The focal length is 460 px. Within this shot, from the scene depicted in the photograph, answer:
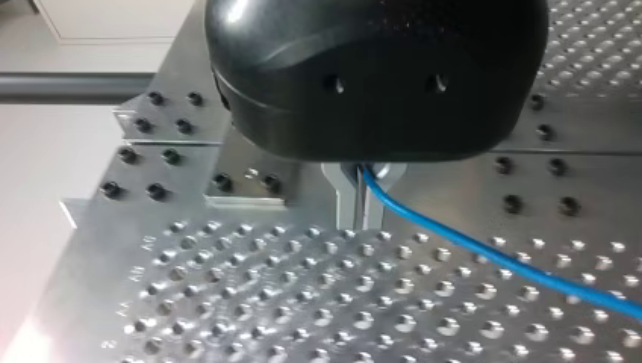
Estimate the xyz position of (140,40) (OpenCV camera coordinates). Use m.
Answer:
(-0.666, -0.558, 1.654)

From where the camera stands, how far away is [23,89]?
424mm

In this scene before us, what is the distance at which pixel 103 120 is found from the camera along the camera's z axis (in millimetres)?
1410

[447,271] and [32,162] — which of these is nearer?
[447,271]

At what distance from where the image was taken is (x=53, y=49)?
166.7 cm

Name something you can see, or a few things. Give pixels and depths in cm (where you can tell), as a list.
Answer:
- perforated table (265, 301): 23.4 cm
- blue cable (485, 253)

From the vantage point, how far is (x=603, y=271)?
23.2cm

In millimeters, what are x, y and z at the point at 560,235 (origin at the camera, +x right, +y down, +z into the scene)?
(126, 21, 248)

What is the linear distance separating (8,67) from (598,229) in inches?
75.48

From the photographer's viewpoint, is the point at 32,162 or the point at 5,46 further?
the point at 5,46

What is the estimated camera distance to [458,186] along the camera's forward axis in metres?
0.274

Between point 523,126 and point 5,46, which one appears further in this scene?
point 5,46

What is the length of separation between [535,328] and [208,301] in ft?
0.525

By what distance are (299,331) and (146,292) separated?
85 millimetres

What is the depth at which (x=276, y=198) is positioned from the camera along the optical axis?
10.71 inches

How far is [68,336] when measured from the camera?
0.229 metres

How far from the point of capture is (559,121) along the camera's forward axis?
304mm

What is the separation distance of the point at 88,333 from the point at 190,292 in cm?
5.1
